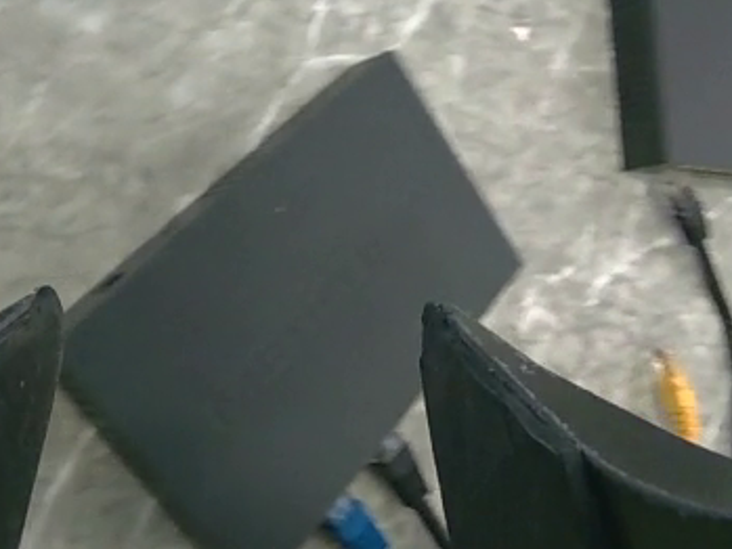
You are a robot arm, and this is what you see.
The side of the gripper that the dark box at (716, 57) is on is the right.
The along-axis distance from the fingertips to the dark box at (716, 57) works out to 0.242 metres.
